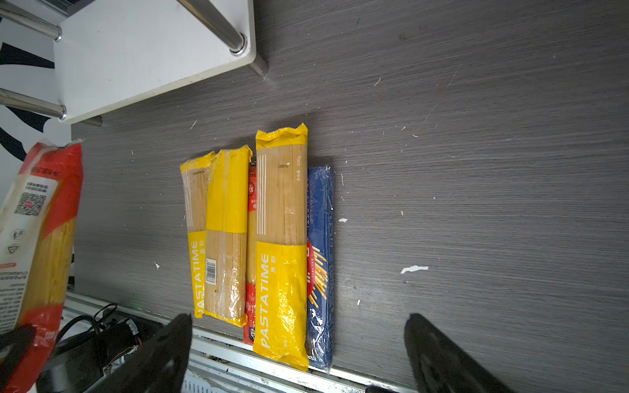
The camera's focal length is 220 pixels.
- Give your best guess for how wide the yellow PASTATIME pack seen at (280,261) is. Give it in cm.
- 7.5 cm.
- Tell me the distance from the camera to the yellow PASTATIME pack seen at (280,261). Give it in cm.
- 30.2 cm.
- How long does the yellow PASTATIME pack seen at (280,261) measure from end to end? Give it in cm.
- 15.5 cm.
